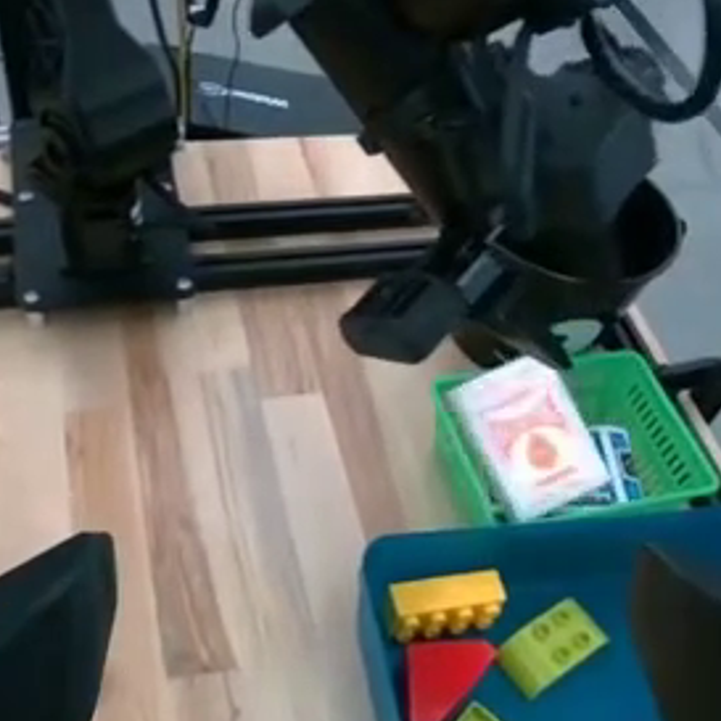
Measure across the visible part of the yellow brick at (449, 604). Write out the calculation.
Real size ≈ 6.5 cm
Opposite edges: (390, 613), (503, 597)
Size in the image = √((503 - 390)² + (613 - 597)²) = 114 px
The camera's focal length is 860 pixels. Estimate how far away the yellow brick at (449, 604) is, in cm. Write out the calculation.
Depth = focal length · real size / size in the image = 860 · 6.5 / 114 = 49.0 cm
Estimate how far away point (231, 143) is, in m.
0.75
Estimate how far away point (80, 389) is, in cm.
57.8
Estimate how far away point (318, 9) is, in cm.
32.2
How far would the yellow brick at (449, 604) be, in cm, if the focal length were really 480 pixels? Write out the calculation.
Depth = focal length · real size / size in the image = 480 · 6.5 / 114 = 27.4 cm
